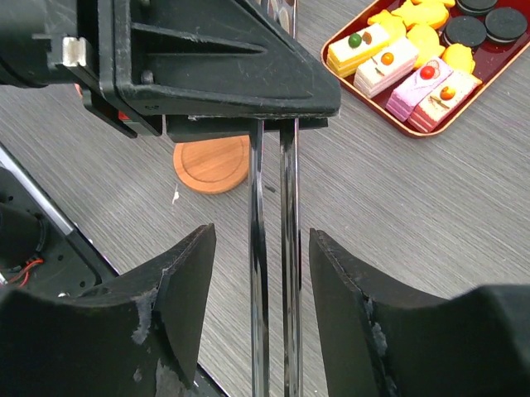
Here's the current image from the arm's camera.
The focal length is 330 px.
Query: Do we move right or left to line up with the tray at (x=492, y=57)?
Result: right
Query: tcp to the tray along the approach axis, how far
Answer in centimeters.
Result: 28.4 cm
